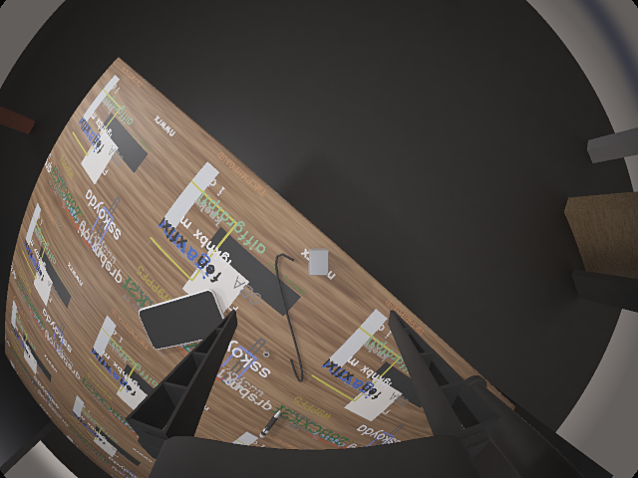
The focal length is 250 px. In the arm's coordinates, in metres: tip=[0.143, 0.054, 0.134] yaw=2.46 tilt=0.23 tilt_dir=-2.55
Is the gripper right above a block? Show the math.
Block: at (318, 261)
Where the gripper would land: (303, 270)
Offset right in the picture ≈ 0.018 m
Offset up in the picture ≈ 0.019 m
Picture right, in the arm's axes = (cos(yaw), sin(yaw)) = (cos(2.46), sin(2.46)) = (-0.777, 0.630)
Picture up, in the arm's axes = (-sin(yaw), cos(yaw)) = (-0.630, -0.777)
Move = offset right * picture right + offset up * picture up = 0.018 * (-0.777, 0.630) + 0.019 * (-0.630, -0.777) = (-0.026, -0.003) m
Goal = tip + move = (0.143, 0.054) + (-0.026, -0.003) = (0.117, 0.051) m
Length of the move = sqrt((-0.026)^2 + (-0.003)^2) = 0.026 m
Lined up (within 0.02 m)? 0.026 >= 0.02, so no
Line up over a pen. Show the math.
Pen: at (270, 424)
Where the gripper would land: (303, 270)
Offset right in the picture ≈ -0.065 m
Offset up in the picture ≈ -0.290 m
Picture right, in the arm's axes = (cos(yaw), sin(yaw)) = (cos(2.46), sin(2.46)) = (-0.777, 0.630)
Picture up, in the arm's axes = (-sin(yaw), cos(yaw)) = (-0.630, -0.777)
Move = offset right * picture right + offset up * picture up = -0.065 * (-0.777, 0.630) + (-0.290) * (-0.630, -0.777) = (0.233, 0.184) m
Goal = tip + move = (0.143, 0.054) + (0.233, 0.184) = (0.376, 0.238) m
Length of the move = sqrt(0.233^2 + 0.184^2) = 0.297 m
Lined up to begin with (within 0.02 m)? 0.297 >= 0.02, so no
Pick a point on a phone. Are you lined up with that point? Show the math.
Phone: at (181, 319)
Where the gripper would land: (303, 270)
Offset right in the picture ≈ -0.195 m
Offset up in the picture ≈ -0.080 m
Picture right, in the arm's axes = (cos(yaw), sin(yaw)) = (cos(2.46), sin(2.46)) = (-0.777, 0.630)
Picture up, in the arm's axes = (-sin(yaw), cos(yaw)) = (-0.630, -0.777)
Move = offset right * picture right + offset up * picture up = -0.195 * (-0.777, 0.630) + (-0.080) * (-0.630, -0.777) = (0.202, -0.061) m
Goal = tip + move = (0.143, 0.054) + (0.202, -0.061) = (0.345, -0.007) m
Length of the move = sqrt(0.202^2 + (-0.061)^2) = 0.211 m
Lined up (within 0.02 m)? 0.211 >= 0.02, so no
